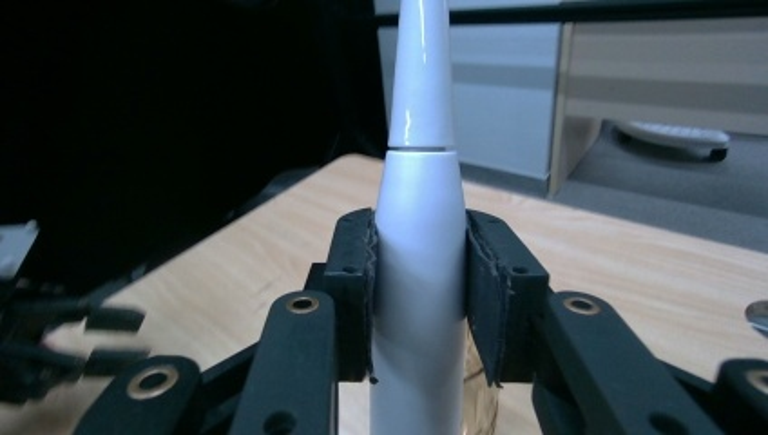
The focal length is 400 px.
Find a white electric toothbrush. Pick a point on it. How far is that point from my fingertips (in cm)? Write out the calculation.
Where the fingertips would meet: pixel (414, 240), depth ≈ 11.2 cm
White electric toothbrush: pixel (419, 207), depth ≈ 9.1 cm
Forward = object depth - fingertip depth = 9.1 - 11.2 = -2.1 cm
Right of the fingertips ≈ -0.1 cm
Down from the fingertips ≈ -0.9 cm
Distance = √(forward² + right² + down²) = √((-2.1)² + (-0.1)² + (-0.9)²) = 2.3 cm
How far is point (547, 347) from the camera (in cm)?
6.9
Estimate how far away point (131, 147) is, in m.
1.11
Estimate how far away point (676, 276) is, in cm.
34.7
